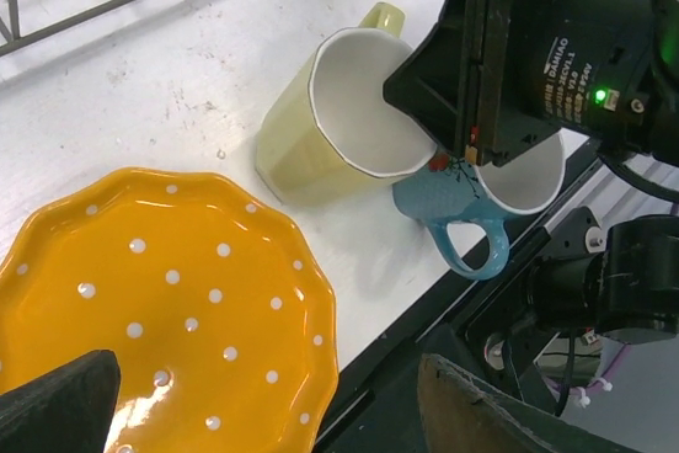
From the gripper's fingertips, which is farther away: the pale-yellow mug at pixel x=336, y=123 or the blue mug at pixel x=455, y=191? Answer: the blue mug
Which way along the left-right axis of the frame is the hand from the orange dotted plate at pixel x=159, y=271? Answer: right
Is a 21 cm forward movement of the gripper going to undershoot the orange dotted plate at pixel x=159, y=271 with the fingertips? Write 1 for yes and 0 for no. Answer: 0
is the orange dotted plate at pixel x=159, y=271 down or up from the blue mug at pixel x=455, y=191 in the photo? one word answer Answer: down
